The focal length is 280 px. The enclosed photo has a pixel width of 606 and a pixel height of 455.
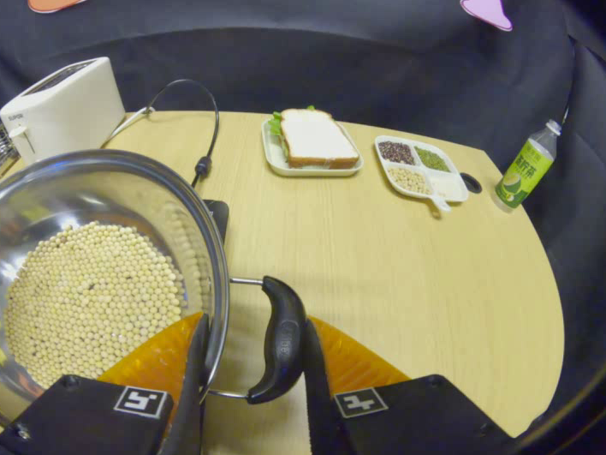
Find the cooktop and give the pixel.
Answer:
[216,211]

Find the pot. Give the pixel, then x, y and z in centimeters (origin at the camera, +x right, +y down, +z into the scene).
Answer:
[67,194], at (-20.4, -3.2, 17.5)

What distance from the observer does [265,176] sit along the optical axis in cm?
38.4

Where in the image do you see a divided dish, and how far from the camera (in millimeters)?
(418, 163), 444 millimeters

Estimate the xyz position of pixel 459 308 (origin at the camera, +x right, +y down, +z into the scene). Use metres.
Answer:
(0.200, 0.114, 0.293)

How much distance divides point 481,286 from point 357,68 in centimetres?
53.7

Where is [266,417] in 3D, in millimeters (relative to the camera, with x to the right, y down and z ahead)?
(-21, 193, 191)

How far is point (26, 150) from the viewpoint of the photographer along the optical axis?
0.736 feet

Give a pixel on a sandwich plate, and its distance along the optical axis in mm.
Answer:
[311,140], 395 mm

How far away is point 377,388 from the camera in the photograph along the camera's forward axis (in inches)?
2.97

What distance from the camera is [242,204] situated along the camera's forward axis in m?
0.34

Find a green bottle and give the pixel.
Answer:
[526,163]

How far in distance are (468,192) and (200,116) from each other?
0.53m

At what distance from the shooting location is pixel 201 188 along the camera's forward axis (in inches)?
13.81

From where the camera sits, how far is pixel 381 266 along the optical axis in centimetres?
32.0

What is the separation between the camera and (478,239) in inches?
14.60

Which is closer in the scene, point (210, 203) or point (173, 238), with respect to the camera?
point (173, 238)

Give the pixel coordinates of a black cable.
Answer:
(203,168)

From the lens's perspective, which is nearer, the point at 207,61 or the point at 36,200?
the point at 36,200

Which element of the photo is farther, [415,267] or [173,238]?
[415,267]

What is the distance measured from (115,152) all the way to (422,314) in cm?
35.4

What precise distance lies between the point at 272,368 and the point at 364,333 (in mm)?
171

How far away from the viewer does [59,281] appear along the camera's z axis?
172mm
